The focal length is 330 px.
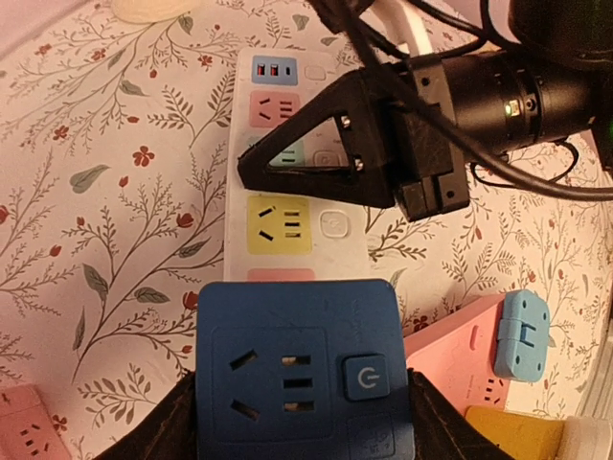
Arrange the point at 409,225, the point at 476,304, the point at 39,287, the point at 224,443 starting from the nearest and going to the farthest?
the point at 224,443 → the point at 39,287 → the point at 476,304 → the point at 409,225

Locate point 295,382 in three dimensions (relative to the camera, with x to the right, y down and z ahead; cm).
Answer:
(-0.2, 4.1, 7.8)

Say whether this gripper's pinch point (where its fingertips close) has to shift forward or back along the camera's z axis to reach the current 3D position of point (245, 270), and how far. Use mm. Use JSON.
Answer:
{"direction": "forward", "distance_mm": 79}

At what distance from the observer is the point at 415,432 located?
0.077 m

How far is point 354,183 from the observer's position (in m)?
0.155

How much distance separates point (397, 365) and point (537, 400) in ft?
0.874

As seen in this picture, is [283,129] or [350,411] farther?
[283,129]

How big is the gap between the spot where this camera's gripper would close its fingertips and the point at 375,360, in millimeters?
27

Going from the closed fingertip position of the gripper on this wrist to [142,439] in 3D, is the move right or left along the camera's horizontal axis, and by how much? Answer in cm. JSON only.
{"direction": "left", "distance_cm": 3.6}

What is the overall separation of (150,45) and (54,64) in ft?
0.329

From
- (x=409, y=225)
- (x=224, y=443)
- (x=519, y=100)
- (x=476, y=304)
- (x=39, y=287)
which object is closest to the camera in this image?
(x=224, y=443)

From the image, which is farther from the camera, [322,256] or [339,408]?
[322,256]

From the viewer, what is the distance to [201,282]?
0.646 feet

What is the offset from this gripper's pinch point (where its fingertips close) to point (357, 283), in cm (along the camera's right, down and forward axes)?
(1.5, -3.5, 0.0)

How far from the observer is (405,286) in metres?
0.227

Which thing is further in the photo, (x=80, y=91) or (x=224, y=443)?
(x=80, y=91)

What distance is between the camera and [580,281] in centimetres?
27.9

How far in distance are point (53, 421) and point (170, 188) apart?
182 millimetres

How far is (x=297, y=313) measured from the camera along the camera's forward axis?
8.7 centimetres

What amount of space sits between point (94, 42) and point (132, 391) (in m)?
0.305

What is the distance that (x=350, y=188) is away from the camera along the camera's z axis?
0.157m

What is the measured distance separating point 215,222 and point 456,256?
188 mm

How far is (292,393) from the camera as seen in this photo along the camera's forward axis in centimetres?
7.7

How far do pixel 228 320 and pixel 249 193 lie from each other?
11.5cm

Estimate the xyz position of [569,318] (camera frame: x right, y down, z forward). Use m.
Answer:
(0.283, 0.099, 0.258)

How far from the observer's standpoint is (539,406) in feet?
0.716

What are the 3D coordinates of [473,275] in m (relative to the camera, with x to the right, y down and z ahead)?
(0.141, 0.042, 0.244)
